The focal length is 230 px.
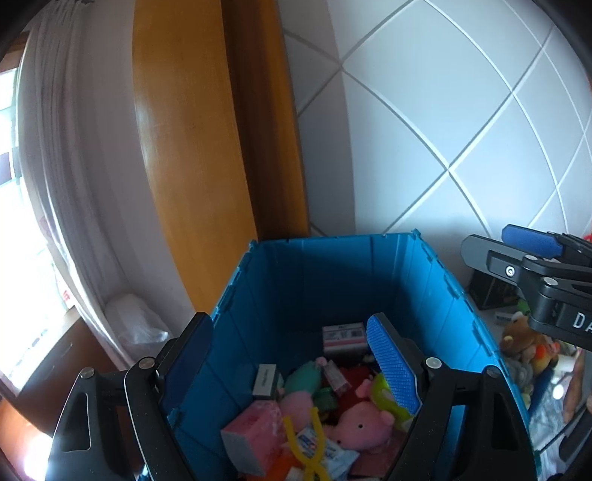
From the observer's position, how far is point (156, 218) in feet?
2.744

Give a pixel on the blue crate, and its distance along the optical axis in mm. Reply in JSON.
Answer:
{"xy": [333, 273], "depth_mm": 574}

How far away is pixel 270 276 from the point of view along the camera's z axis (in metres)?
0.583

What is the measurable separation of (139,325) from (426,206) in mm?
1178

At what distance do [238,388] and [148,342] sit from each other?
2.424ft

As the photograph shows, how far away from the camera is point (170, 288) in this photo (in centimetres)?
99.2

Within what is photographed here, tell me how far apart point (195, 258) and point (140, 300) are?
55.5cm

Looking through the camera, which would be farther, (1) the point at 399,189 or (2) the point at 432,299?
(1) the point at 399,189

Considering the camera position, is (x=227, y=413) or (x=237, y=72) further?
(x=237, y=72)

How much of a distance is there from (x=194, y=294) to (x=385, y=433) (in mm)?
682

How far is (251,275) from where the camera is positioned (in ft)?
1.540

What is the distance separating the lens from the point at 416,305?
449mm

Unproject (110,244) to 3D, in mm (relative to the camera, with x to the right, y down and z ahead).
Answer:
(-953, 5, 909)

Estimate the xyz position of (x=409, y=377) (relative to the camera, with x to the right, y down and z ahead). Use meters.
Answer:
(0.041, 0.049, 0.065)

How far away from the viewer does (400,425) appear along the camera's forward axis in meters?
0.261

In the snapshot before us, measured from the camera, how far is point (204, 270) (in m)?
0.650

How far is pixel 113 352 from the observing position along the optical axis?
75.9 cm

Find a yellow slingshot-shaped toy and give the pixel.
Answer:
[312,464]

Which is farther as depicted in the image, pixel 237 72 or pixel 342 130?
pixel 342 130
